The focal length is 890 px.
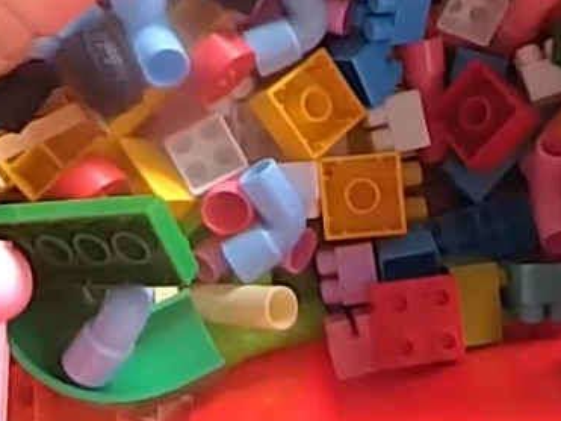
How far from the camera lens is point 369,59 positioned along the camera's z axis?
1.123 ft

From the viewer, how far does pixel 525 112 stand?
0.34 m

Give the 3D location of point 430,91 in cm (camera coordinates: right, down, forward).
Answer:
(6.2, -4.9, 36.1)

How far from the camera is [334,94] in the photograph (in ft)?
1.17

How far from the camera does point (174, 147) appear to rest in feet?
1.14

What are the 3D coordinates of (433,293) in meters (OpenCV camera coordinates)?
(0.057, 0.030, 0.324)

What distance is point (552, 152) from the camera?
340 mm

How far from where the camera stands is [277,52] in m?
0.33

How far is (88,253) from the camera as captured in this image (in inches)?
12.01

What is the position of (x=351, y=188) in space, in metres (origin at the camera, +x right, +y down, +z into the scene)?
(0.028, -0.009, 0.345)

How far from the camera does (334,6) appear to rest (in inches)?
13.40

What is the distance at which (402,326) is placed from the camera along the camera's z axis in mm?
324
